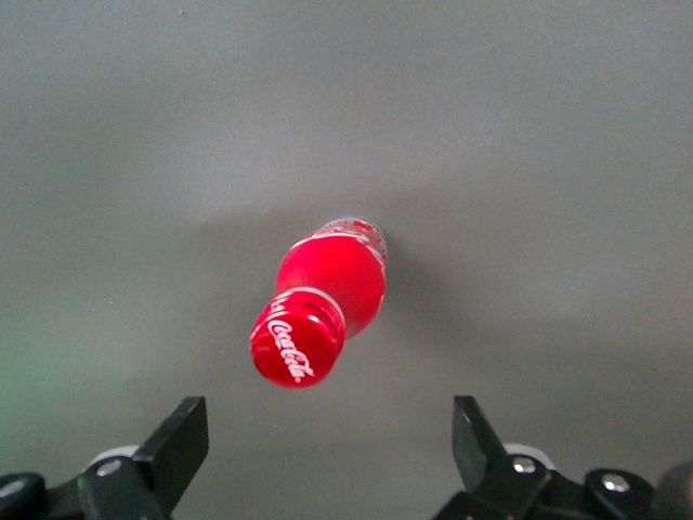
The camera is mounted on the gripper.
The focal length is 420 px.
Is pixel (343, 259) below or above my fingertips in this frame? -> above
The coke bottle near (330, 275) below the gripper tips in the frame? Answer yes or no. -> no
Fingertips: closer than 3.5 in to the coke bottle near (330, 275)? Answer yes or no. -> yes
